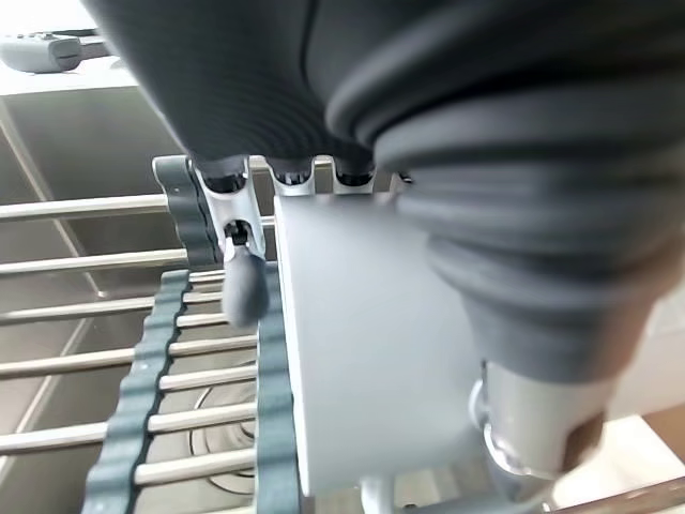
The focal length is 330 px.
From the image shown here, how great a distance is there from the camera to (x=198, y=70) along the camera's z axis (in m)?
0.063

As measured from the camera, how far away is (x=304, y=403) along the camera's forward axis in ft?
0.259

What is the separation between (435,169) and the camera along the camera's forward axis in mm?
60

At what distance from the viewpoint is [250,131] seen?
81 mm

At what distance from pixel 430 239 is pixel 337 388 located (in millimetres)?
41

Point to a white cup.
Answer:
[364,342]

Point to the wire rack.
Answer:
(135, 399)

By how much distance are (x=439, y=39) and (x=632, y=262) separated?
0.150 ft

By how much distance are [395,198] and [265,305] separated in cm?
5.9

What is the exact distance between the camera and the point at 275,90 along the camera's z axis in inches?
2.63

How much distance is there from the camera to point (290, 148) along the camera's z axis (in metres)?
0.087

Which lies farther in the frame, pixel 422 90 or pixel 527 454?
pixel 527 454

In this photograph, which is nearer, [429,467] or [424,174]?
[424,174]

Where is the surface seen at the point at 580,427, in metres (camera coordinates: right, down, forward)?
(0.048, 0.032, 0.070)

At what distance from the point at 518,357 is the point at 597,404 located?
0.019m

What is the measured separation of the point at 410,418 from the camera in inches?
3.22

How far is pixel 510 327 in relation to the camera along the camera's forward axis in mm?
63

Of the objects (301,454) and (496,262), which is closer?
(496,262)

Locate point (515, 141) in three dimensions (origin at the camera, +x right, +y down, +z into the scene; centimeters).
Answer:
(2.4, -1.9, 4.9)
